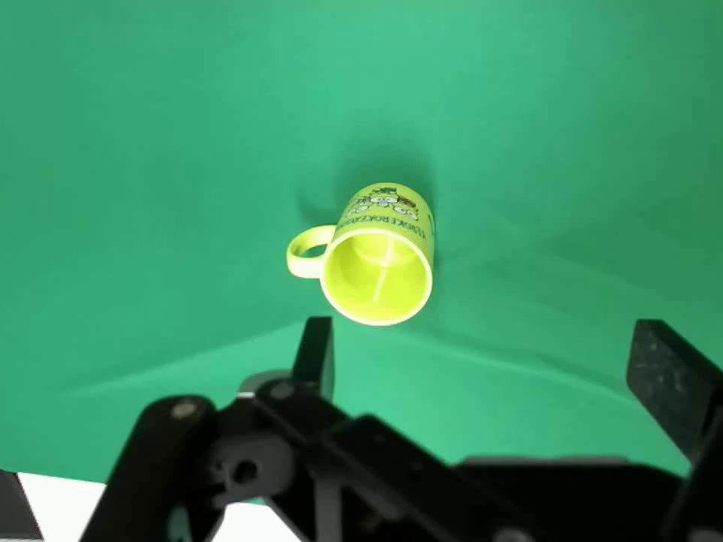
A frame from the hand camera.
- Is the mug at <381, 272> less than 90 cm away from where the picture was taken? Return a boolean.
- True
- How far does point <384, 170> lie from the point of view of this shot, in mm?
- It's roughly 474 mm from the lens.
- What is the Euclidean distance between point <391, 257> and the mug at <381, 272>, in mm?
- About 17 mm apart.
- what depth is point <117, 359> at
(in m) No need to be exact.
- Somewhere near 0.63 m.
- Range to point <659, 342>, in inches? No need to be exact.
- I'd say 6 in.
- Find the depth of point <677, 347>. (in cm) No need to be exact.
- 13 cm from the camera.
